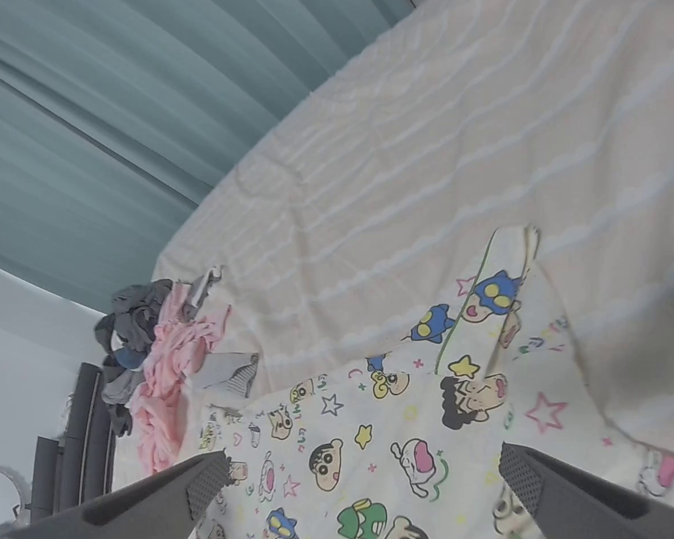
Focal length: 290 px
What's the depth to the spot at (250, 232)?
67.6 cm
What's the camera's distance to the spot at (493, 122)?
32.5 cm
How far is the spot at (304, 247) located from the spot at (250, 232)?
25.5 cm
